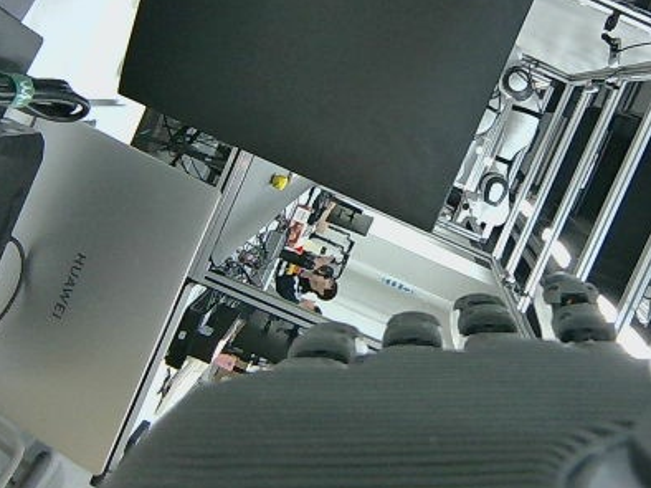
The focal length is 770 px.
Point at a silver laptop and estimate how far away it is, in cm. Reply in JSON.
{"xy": [113, 222], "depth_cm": 77.2}
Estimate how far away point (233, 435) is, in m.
0.10
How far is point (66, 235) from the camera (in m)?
0.78
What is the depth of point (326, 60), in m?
0.66
